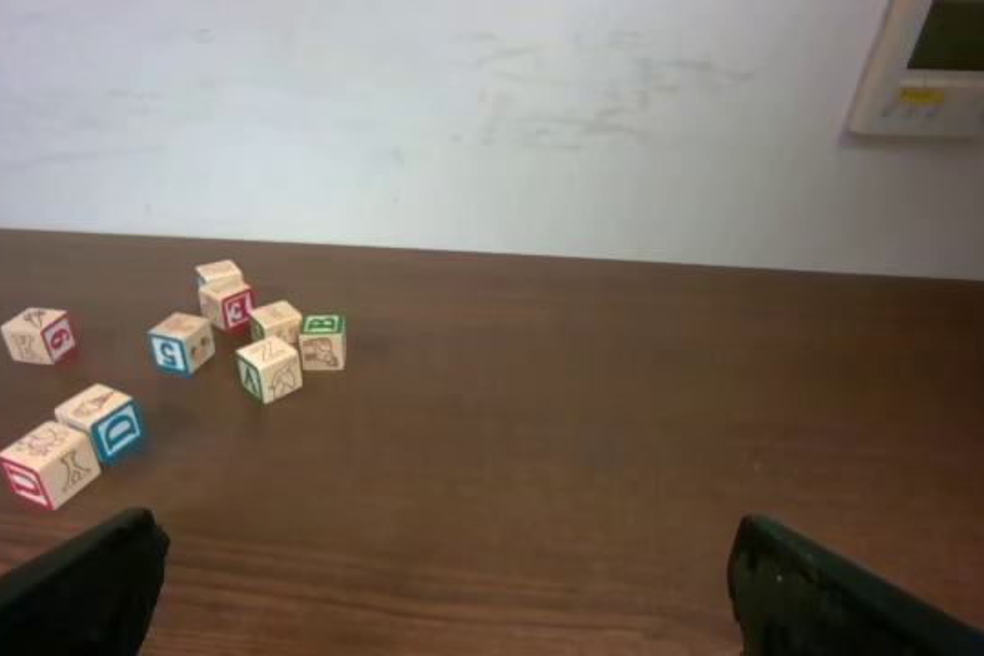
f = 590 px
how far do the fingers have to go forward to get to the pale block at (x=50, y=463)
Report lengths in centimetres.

~17.0 cm

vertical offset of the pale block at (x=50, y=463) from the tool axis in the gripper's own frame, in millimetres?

117 mm down

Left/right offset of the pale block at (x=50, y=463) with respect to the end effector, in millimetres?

202 mm left

